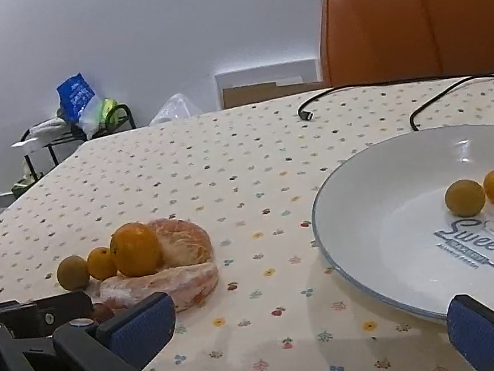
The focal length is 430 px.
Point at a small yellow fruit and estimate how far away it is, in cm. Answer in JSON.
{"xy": [466, 197], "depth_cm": 27.3}
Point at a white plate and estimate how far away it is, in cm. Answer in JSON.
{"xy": [377, 210], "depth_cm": 29.4}
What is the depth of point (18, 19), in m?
1.724
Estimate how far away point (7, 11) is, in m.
1.704
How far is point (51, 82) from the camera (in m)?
1.893
